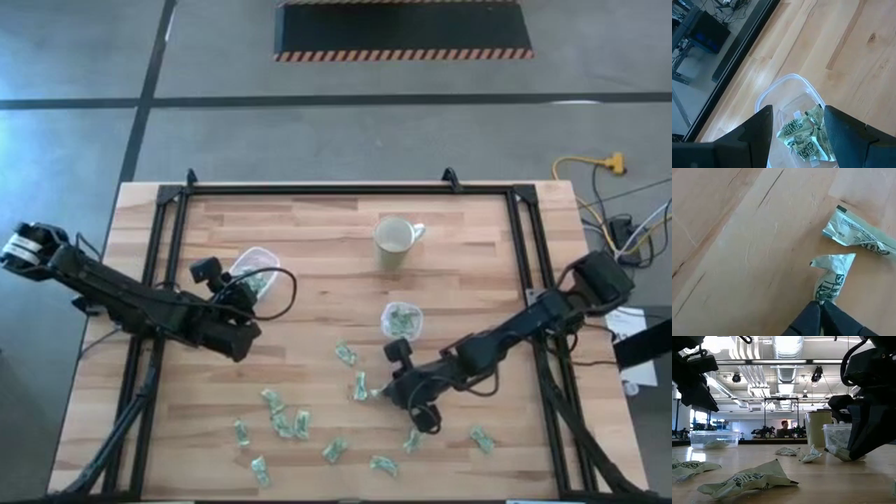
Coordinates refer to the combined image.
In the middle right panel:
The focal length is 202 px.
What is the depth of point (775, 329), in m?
0.107
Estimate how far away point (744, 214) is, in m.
0.123
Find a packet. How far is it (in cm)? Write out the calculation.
Position in the image: (830, 279)
Edges: (832, 255), (837, 296)
Apparent size = sqrt((837 - 832)**2 + (296 - 255)**2) = 41 px
Real size ~ 2.3 cm
Depth = focal length * real size / apparent size = 202 * 2.3 / 41 = 11.3 cm
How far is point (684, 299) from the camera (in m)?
0.102
